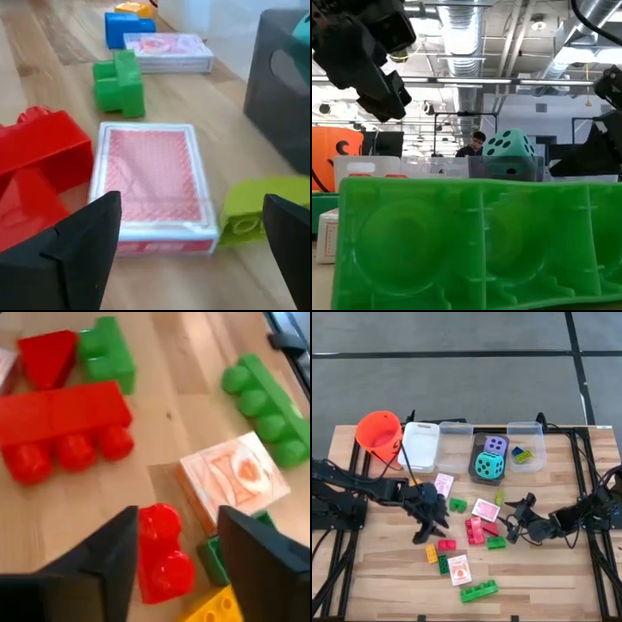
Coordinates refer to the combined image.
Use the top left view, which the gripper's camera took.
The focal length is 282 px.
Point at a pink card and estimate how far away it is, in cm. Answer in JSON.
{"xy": [150, 175], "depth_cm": 16.4}
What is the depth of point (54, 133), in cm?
16.3
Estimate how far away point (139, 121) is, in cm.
23.3
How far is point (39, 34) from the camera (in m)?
0.34
